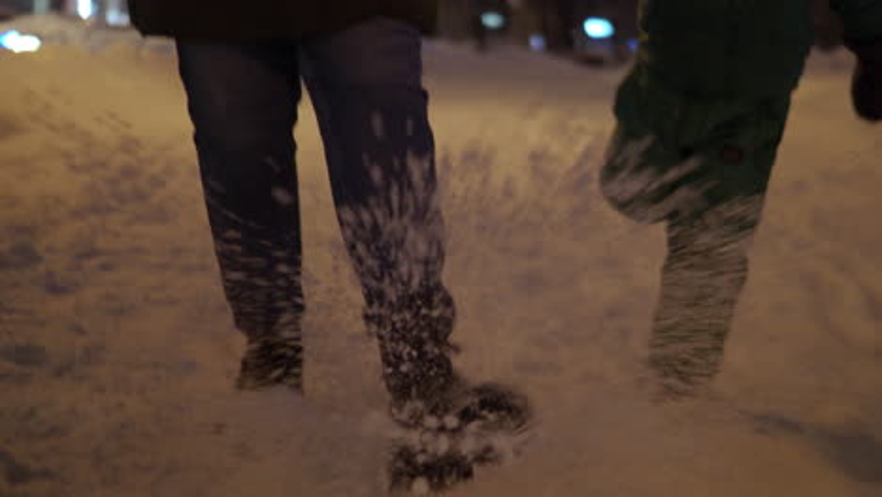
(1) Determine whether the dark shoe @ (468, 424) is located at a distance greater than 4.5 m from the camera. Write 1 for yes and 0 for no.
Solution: 0
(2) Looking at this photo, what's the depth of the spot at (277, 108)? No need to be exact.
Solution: 2.3 m
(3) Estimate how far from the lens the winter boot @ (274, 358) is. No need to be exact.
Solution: 2.3 m
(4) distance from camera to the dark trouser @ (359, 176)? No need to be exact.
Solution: 2.1 m
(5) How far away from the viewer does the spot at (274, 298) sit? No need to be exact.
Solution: 2.3 m
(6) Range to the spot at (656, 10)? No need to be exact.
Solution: 2.4 m
